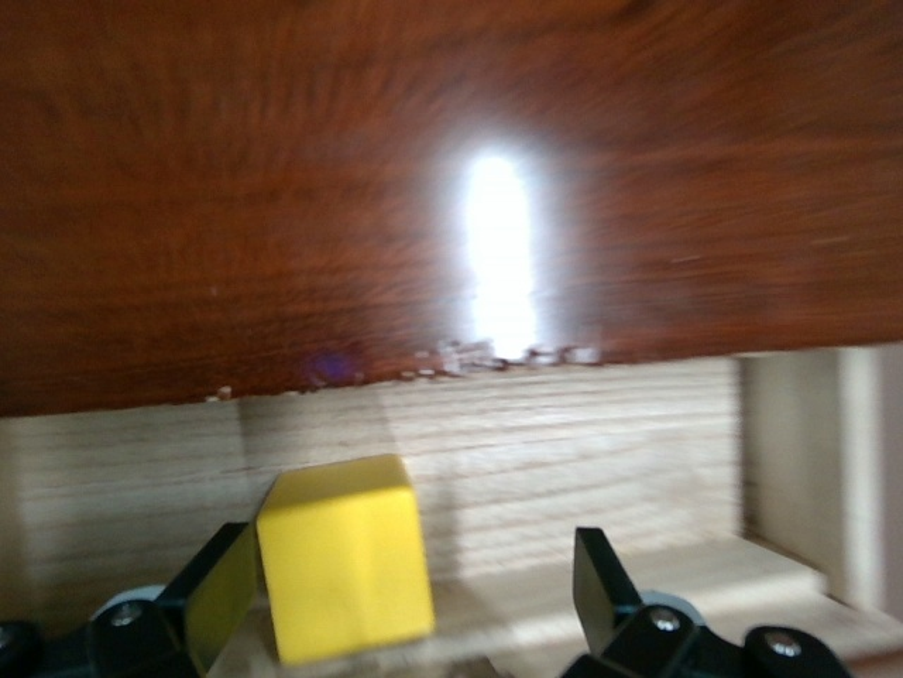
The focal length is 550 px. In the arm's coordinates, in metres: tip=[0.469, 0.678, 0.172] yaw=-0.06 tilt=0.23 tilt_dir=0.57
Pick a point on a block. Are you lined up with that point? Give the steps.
Block: pixel (346, 560)
Spot straight below the gripper: (413, 526)
Gap right in the image ≈ -0.021 m
Gap up in the image ≈ -0.009 m
Image right, in the arm's axes = (cos(yaw), sin(yaw)) = (cos(-0.06), sin(-0.06)) = (0.998, -0.060)
Image up, in the arm's axes = (-sin(yaw), cos(yaw)) = (0.060, 0.998)
Move = gap right · image right + gap up · image up = -0.021 · (0.998, -0.060) + (-0.009) · (0.060, 0.998) = (-0.021, -0.008) m
New position = tip + move = (0.469, 0.678) + (-0.021, -0.008) = (0.448, 0.670) m
Length of the move = √((-0.021)² + (-0.008)²) = 0.022 m
Lined up (within 0.02 m)? 0.022 ≥ 0.02, so no
